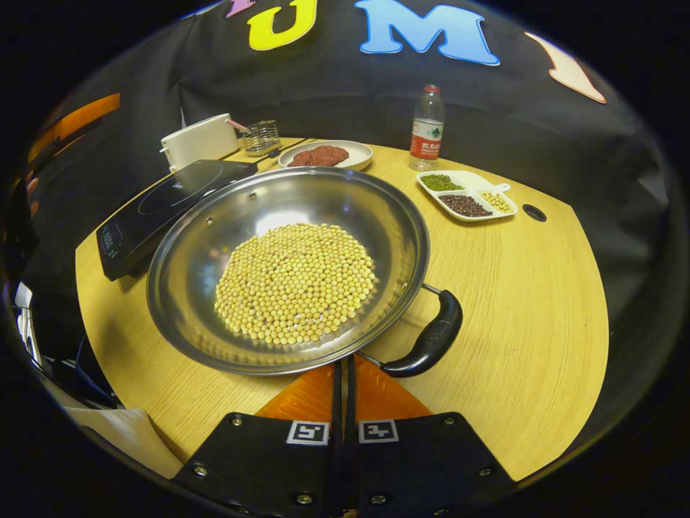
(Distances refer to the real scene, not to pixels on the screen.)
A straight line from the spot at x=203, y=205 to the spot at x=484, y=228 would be 38 cm long.
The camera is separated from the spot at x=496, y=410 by 13 cm.
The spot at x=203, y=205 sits 23 cm from the camera.
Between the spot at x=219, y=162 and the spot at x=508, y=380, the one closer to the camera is the spot at x=508, y=380.
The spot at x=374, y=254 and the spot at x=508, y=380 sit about 20 cm from each other.
